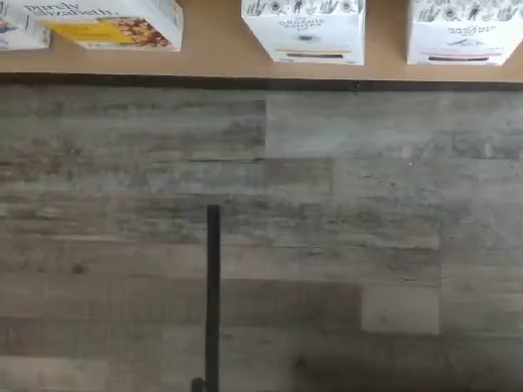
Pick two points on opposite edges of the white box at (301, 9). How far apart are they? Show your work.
Actual size ~ 12.4 cm
Endpoints: (241, 9), (364, 10)
Size in pixels = sqrt((364 - 241)**2 + (10 - 9)**2) = 123 px
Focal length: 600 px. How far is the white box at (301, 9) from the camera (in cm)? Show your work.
Distance = focal length * actual size / size in pixels = 600 * 12.4 / 123 = 60.5 cm
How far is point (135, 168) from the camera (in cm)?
86.7
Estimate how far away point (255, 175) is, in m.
0.849
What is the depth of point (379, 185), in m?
0.830
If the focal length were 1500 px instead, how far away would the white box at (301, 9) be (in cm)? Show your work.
Distance = focal length * actual size / size in pixels = 1500 * 12.4 / 123 = 151.2 cm
